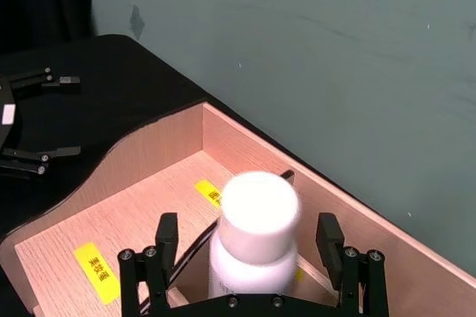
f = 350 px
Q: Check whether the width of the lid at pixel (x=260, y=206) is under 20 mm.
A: No
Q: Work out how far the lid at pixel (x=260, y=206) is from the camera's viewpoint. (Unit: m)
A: 0.149 m
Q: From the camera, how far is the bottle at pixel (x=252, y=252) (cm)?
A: 14.6 cm
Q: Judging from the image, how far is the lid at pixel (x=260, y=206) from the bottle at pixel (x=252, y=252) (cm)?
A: 1.9 cm
